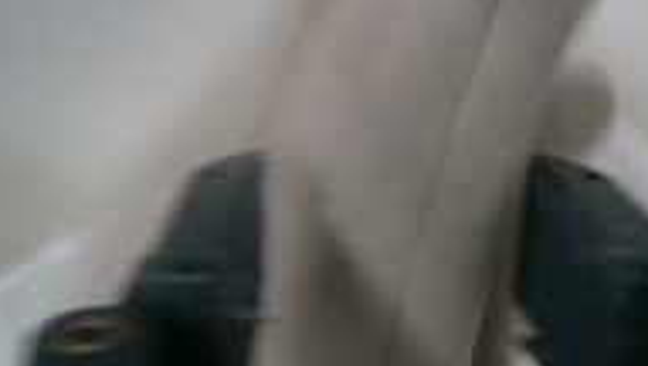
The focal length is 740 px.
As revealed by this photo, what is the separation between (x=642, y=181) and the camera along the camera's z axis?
229 mm

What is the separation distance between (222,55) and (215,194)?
0.435 feet

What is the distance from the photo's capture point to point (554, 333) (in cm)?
9.3

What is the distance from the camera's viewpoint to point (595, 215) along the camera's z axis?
0.089 metres

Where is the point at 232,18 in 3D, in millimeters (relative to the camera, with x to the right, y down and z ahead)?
(-27, -48, 217)

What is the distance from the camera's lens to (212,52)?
0.223 metres

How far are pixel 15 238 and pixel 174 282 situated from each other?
17.9cm

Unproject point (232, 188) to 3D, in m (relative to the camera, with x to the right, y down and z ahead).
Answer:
(-0.013, 0.001, 0.104)

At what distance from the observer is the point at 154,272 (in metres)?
0.081

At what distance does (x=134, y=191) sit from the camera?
0.249 metres

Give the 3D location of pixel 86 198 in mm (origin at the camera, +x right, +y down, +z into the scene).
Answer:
(-78, 5, 242)

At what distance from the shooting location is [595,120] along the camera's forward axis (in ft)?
0.777

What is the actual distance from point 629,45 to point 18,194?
18.9 cm

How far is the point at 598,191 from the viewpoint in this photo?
0.315 ft

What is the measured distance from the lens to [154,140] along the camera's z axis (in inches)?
9.38
